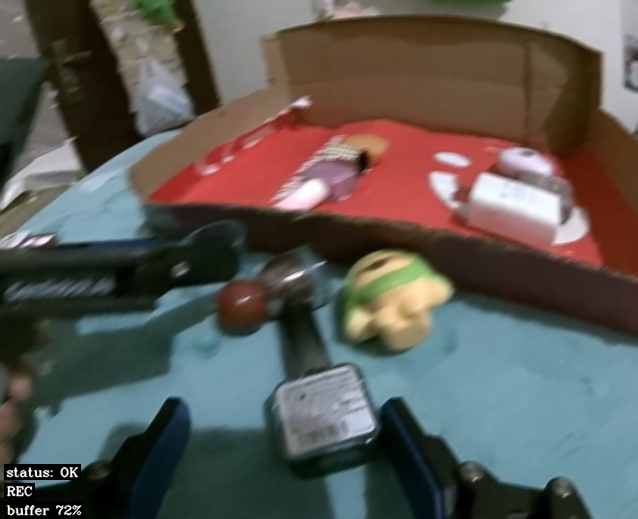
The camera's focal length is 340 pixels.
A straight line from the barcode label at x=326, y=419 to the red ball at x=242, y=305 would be 6.9 cm long.
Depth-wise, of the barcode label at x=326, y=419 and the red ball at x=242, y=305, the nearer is the barcode label.
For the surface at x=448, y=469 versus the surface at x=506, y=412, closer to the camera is the surface at x=448, y=469.
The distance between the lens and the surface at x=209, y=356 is 15.2 cm.
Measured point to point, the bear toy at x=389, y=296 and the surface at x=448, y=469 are 7.2 cm apart.
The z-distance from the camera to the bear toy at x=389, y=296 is 13.1 cm.
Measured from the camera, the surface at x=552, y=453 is 9.3 cm away.
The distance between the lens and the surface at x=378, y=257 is 15.0 cm.
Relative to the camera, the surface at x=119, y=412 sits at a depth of 12.9 cm.
